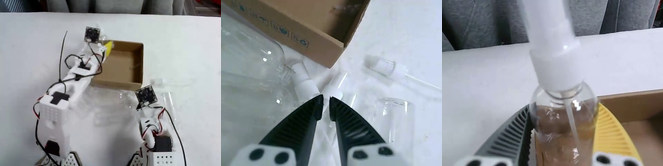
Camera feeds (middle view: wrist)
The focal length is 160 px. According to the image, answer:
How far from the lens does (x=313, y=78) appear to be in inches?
6.91

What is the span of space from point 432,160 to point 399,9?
0.215m

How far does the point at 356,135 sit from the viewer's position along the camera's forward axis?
9.0 cm

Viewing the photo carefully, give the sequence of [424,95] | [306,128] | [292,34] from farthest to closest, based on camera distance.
1. [424,95]
2. [292,34]
3. [306,128]

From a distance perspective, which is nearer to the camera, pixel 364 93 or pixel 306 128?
pixel 306 128

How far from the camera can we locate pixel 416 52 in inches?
8.93

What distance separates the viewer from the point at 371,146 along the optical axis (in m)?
0.080

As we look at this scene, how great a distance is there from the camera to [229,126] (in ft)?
0.461

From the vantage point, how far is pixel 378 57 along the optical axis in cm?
19.5

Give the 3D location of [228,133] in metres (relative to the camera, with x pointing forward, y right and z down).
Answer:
(0.139, -0.095, 0.045)

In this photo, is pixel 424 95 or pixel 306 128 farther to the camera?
pixel 424 95

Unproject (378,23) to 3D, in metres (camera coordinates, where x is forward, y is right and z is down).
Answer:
(0.225, 0.062, -0.085)

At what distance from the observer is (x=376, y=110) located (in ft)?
0.600

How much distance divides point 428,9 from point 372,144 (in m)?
0.274

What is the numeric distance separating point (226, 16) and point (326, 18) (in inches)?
4.46

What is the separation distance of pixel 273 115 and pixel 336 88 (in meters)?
0.067

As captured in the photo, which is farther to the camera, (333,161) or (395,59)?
(395,59)

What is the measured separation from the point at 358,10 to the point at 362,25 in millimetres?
20

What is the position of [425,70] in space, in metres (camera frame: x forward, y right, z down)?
(0.221, 0.128, -0.018)

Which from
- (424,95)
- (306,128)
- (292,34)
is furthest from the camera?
(424,95)

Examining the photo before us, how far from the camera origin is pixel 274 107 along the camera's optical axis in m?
0.154

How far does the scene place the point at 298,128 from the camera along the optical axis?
0.095m

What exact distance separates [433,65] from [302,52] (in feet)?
0.613
